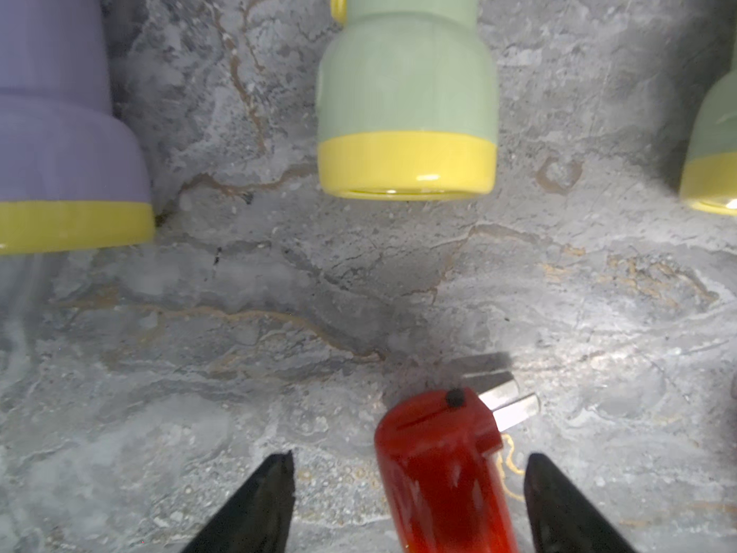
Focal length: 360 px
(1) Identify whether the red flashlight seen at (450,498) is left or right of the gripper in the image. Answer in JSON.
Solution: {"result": "right"}
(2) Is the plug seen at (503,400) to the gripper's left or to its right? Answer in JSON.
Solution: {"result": "right"}
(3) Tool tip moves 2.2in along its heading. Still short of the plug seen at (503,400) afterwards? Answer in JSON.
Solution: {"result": false}
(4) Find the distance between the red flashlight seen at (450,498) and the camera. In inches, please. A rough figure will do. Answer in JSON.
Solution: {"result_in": 4}
